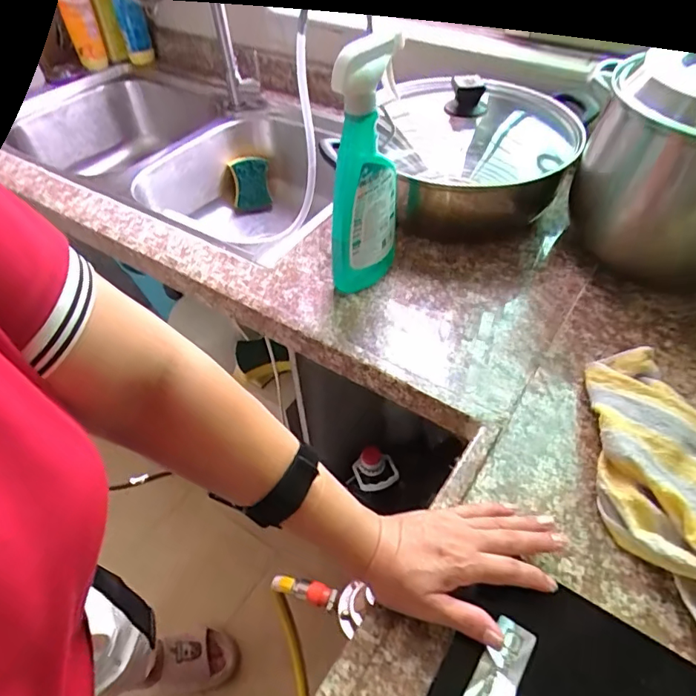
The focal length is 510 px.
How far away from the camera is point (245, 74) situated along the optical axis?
93.5 cm

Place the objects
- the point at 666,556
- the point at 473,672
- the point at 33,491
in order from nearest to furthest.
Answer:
the point at 33,491 → the point at 473,672 → the point at 666,556

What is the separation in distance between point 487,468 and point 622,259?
0.337 metres

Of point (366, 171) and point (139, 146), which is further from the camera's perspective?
point (139, 146)

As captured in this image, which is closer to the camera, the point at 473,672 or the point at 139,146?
the point at 473,672

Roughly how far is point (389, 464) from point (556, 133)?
69.0 centimetres

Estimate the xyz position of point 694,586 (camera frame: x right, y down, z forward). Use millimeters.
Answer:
(268, 184, 397)

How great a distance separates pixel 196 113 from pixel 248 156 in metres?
0.171

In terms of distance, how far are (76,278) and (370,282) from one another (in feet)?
1.387

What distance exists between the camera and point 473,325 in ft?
1.949

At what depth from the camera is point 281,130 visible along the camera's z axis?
0.951 meters

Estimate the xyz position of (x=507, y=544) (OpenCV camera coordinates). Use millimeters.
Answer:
(122, 151, 395)

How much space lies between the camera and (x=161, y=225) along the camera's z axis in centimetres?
71.8

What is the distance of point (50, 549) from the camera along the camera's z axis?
21.3cm

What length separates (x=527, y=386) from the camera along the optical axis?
1.766 feet

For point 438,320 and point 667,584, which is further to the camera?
point 438,320

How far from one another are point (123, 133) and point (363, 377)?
90.5 cm

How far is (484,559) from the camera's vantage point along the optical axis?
1.250 feet

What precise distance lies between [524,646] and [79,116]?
1141 millimetres

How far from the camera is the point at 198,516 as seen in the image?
1.259 meters

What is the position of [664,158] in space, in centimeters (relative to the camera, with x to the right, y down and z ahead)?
(35.7, -21.4, 58.0)

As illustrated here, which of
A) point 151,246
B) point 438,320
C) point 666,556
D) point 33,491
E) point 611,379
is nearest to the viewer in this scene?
point 33,491

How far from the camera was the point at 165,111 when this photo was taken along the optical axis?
1074mm
